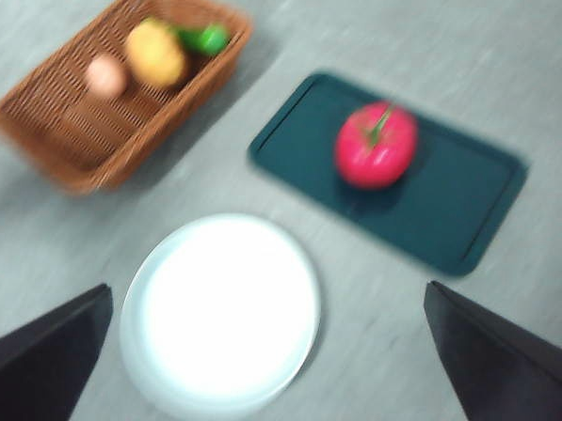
- How far is the tomato laterally from where the fingertips are? (Unit: cm) Tell me briefly.
- From here, 10.3 cm to the right.
- How far does the tray seen at (443, 211) sit from the gripper fingertips? (Unit: cm) Tell me briefly.
- About 35.6 cm.
- How far from the camera would you say the tomato is? (Unit: cm) Answer in a sentence.
- I'd estimate 40.4 cm.
